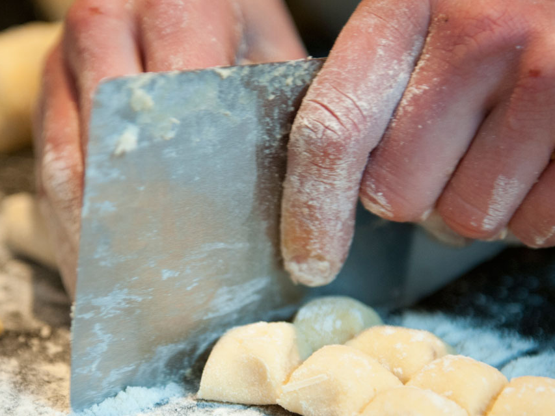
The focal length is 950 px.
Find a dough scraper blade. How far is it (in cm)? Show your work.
Pixel: (209, 225)
Edge pixels: (77, 272), (496, 244)
Size in pixels = √((496 − 77)² + (272 − 244)²) = 420 px
Real size ≈ 7.8 cm
Depth = focal length × real size / size in pixels = 950 × 7.8 / 420 = 17.6 cm
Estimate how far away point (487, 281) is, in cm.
23.2
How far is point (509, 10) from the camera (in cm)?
16.7
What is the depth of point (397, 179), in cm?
18.0
